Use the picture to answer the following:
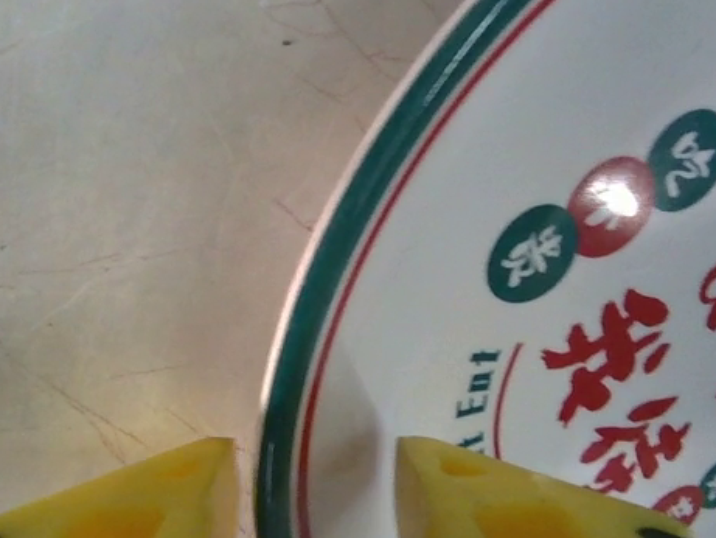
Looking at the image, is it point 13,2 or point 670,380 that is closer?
point 13,2

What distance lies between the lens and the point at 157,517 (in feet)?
0.22

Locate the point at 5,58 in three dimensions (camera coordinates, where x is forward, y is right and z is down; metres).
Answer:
(0.063, -0.039, -0.023)

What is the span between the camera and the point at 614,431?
0.12m

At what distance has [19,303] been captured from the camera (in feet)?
0.25

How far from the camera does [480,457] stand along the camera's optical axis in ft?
0.27

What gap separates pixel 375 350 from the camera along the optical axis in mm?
89

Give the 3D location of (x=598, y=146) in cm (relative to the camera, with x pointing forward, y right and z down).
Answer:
(8.8, 3.4, -1.7)

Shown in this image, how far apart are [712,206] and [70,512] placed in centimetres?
10.2

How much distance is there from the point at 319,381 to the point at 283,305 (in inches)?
0.48

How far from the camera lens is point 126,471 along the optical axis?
7.6cm

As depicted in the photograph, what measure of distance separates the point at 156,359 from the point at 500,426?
59mm

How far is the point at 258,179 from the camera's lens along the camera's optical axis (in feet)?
0.26

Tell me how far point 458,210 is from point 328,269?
0.065ft

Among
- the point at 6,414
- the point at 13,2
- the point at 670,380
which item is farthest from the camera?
the point at 670,380

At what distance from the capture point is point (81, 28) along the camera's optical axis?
2.54 inches

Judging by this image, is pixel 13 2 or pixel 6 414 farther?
pixel 6 414

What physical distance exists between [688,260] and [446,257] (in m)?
0.05

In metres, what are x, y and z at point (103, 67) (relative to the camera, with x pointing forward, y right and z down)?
(0.067, -0.029, -0.023)

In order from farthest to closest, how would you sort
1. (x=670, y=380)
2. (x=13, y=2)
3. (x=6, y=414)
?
(x=670, y=380) → (x=6, y=414) → (x=13, y=2)

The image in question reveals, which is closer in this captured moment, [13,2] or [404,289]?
[13,2]

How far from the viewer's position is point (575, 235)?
0.09m

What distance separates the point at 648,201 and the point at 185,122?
0.07 m
